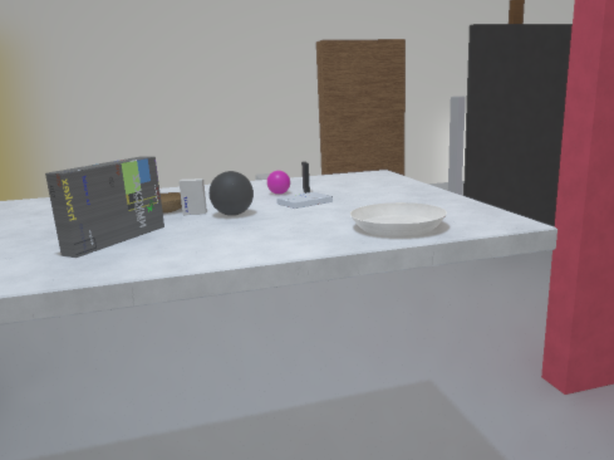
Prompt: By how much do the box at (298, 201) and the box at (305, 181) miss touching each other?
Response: 3.8 centimetres

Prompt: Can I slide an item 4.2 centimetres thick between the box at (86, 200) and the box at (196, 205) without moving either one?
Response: yes

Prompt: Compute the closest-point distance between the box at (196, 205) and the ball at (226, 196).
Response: 1.4 centimetres

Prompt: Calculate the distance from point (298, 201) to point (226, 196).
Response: 12.2 centimetres

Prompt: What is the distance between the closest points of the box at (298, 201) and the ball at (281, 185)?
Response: 5.4 centimetres

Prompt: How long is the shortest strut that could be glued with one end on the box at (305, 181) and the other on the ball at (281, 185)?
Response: 2.3 centimetres

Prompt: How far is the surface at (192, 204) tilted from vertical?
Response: 0°

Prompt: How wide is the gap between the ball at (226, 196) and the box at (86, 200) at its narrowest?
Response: 7.4 centimetres

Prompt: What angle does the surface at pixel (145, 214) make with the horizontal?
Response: 90°

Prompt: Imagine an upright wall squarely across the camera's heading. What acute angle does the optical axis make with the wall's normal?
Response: 14°

